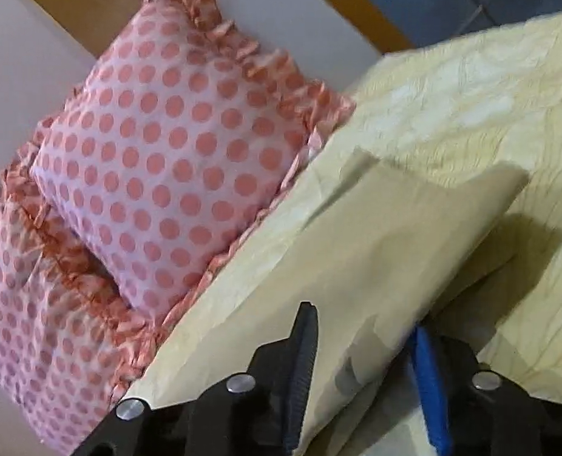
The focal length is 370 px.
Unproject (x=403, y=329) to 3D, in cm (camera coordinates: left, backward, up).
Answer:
(-3.5, -10.2, -3.0)

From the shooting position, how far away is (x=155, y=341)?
0.523 meters

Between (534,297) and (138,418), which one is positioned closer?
(138,418)

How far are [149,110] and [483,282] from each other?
476 millimetres

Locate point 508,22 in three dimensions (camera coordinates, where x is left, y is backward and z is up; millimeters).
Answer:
(-734, -958, 710)

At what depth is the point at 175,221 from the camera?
48.1 centimetres

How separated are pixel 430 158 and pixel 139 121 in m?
0.412

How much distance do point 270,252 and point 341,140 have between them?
0.142 metres

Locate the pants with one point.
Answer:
(386, 248)

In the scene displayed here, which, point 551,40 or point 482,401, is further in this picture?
point 551,40

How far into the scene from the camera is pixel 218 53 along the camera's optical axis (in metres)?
0.506

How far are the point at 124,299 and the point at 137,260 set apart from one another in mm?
183

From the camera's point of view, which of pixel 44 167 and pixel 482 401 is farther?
pixel 44 167

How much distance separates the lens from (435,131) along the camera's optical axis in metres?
0.218

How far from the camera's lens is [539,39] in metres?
0.169

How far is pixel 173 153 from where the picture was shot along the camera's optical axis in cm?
46.9

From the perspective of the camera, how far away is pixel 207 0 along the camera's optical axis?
1.797 feet

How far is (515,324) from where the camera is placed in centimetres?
9.1
